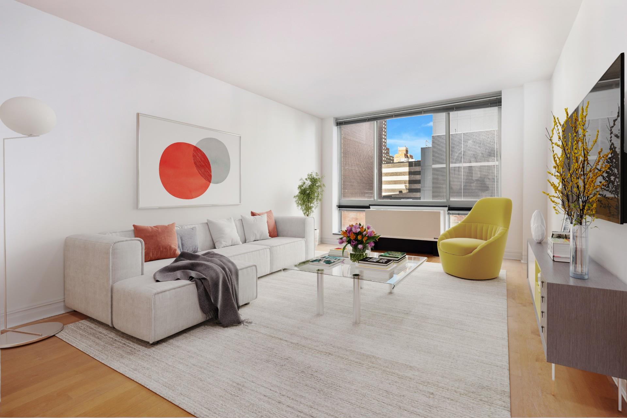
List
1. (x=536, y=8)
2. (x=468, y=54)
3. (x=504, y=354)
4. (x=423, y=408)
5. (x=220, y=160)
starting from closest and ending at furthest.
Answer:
1. (x=423, y=408)
2. (x=504, y=354)
3. (x=536, y=8)
4. (x=468, y=54)
5. (x=220, y=160)

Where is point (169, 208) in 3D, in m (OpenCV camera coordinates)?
(-1.80, 0.00, 4.13)

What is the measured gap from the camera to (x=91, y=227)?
11.1ft

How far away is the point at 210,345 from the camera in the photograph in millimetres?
2404

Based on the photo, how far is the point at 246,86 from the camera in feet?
16.7

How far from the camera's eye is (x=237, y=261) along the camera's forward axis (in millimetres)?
3256

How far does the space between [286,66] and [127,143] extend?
7.10 feet

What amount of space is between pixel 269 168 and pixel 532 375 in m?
4.65

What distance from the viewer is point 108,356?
2.25 metres

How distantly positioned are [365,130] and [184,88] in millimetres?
3874

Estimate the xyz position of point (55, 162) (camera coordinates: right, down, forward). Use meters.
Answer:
(-2.41, -0.43, 3.09)

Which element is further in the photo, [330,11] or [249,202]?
[249,202]

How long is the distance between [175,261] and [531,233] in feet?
16.7

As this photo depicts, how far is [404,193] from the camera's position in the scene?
655 cm

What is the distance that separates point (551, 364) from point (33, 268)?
13.5 ft

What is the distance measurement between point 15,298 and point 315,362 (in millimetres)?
2670

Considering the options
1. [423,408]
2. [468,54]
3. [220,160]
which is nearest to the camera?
[423,408]

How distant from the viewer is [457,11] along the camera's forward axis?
3035 millimetres

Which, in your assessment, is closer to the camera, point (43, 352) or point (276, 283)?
point (43, 352)

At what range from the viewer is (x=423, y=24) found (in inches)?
128

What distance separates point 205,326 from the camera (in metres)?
2.75

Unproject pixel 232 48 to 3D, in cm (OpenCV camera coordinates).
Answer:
(-93, -184, 378)

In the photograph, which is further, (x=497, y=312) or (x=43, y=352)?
(x=497, y=312)
